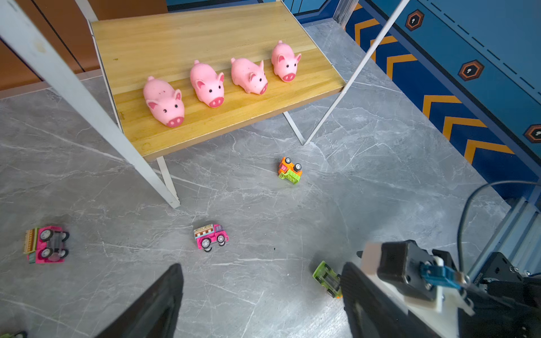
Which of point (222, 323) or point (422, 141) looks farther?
point (422, 141)

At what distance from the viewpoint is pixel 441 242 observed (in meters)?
0.394

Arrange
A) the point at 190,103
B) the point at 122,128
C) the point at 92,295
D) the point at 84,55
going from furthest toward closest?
the point at 84,55 → the point at 92,295 → the point at 190,103 → the point at 122,128

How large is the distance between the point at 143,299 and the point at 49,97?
49.2 centimetres

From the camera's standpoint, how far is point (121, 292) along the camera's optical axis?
0.266m

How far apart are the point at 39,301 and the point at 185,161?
0.252m

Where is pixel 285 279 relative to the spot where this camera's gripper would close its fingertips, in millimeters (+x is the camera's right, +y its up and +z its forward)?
(37, -125, 218)

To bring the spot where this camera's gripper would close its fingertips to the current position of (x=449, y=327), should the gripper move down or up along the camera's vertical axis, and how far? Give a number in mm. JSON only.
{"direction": "down", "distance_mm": 83}

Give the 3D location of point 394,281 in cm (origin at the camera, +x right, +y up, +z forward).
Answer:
(10.5, -8.7, 15.2)

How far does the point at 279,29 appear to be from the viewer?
0.997 feet

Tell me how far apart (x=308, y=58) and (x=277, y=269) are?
31.9 centimetres

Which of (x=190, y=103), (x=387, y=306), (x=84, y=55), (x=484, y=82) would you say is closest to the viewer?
(x=387, y=306)

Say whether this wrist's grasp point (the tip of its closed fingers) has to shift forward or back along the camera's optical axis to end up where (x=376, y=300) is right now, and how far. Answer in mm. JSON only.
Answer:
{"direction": "back", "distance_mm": 25}

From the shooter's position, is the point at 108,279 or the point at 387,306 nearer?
the point at 387,306

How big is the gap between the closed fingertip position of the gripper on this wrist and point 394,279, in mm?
125

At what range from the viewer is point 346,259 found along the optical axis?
13.50 inches

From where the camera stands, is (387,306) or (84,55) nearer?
(387,306)

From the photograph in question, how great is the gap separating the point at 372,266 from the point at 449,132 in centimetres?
63.9

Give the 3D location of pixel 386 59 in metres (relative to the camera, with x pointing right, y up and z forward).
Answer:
(0.412, 0.333, 0.636)

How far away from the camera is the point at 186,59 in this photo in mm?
242

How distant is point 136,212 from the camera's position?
309mm

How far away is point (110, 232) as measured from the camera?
11.46 inches

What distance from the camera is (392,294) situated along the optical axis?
6.42 inches

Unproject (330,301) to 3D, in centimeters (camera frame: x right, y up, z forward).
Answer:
(11.1, -21.0, 31.2)

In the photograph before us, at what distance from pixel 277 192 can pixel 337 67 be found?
0.416 metres

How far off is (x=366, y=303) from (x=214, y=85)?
0.672ft

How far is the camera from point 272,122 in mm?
433
